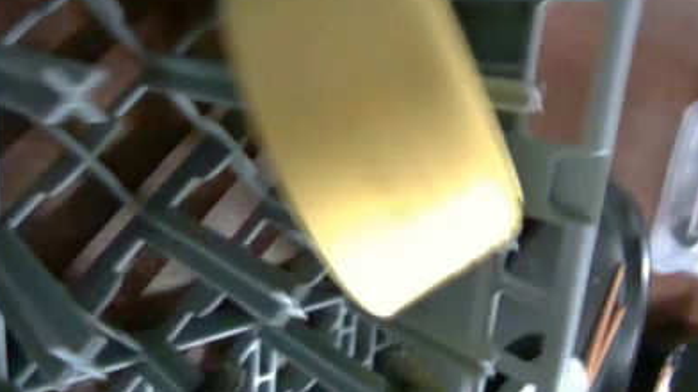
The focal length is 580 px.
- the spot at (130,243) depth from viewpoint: 0.21 m
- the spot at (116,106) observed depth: 0.20 m
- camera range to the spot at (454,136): 0.14 m
